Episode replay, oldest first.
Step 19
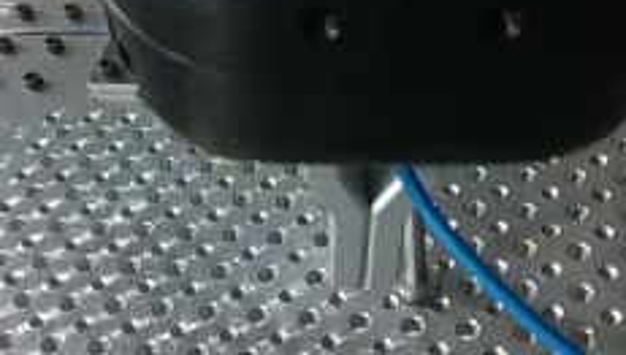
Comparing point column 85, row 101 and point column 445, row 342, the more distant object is point column 85, row 101.
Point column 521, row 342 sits 301 mm from the camera.
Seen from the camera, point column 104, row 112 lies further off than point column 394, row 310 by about 103 mm.
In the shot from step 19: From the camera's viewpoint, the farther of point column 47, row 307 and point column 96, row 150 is point column 96, row 150.
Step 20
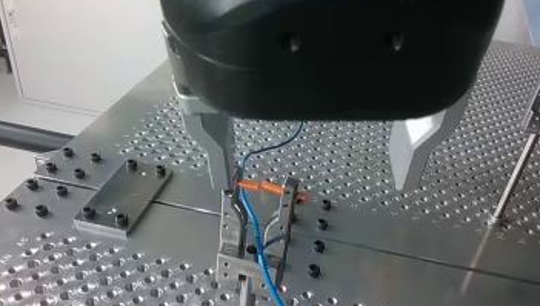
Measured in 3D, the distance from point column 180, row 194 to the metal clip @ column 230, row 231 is 243 mm.
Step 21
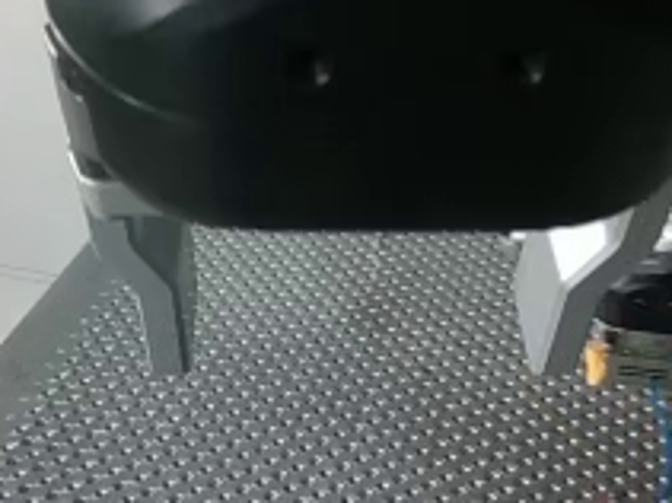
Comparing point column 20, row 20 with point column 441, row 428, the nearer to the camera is point column 441, row 428.
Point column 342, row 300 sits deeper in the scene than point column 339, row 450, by 148 mm.
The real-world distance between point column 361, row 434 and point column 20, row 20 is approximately 1217 mm.
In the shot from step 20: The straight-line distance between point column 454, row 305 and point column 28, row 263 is 334 mm.
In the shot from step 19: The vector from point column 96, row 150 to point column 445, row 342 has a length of 195 mm.
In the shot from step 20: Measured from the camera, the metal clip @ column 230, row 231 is 220 mm away.
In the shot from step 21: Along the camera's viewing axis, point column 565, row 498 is 649 mm out.
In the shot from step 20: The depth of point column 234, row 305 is 348 mm.
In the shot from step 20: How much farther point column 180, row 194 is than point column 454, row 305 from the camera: 87 mm.
